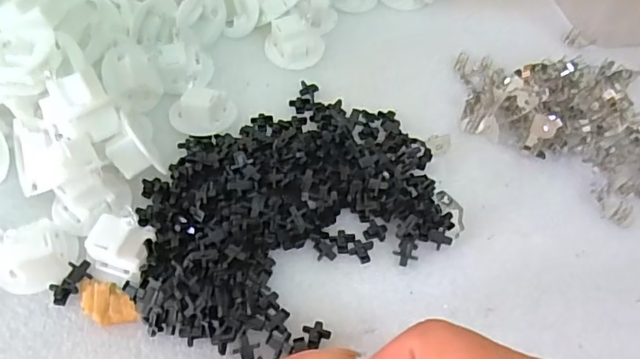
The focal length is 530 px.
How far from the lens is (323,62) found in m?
0.294

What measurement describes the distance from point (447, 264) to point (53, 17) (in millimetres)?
205

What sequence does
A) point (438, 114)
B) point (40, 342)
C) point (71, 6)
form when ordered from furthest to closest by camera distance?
point (438, 114), point (71, 6), point (40, 342)

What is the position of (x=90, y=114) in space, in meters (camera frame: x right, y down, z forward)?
(-0.096, -0.028, 0.225)

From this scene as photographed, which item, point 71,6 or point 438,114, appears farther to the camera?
point 438,114

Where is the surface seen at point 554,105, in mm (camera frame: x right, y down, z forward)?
(121, -38, 276)

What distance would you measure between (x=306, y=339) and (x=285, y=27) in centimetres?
16.7

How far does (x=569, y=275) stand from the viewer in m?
0.228

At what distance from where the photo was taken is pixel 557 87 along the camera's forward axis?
0.919 feet

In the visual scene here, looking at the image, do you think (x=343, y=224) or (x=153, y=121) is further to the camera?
(x=153, y=121)

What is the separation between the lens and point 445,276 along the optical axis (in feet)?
0.745

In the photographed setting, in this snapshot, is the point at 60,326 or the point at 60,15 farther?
the point at 60,15

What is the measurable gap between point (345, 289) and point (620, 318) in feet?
0.370

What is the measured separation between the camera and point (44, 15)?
0.764ft

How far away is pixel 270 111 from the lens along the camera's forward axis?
10.70 inches

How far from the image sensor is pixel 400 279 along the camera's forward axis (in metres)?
0.225

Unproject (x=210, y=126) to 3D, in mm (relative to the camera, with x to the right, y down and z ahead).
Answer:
(-52, -25, 256)

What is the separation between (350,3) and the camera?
0.323 meters

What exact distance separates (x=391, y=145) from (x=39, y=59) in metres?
0.159

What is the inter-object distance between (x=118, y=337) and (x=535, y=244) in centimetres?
17.7

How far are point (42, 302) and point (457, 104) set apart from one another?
21.4cm

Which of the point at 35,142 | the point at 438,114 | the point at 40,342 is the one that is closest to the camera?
the point at 40,342

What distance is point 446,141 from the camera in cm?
26.1
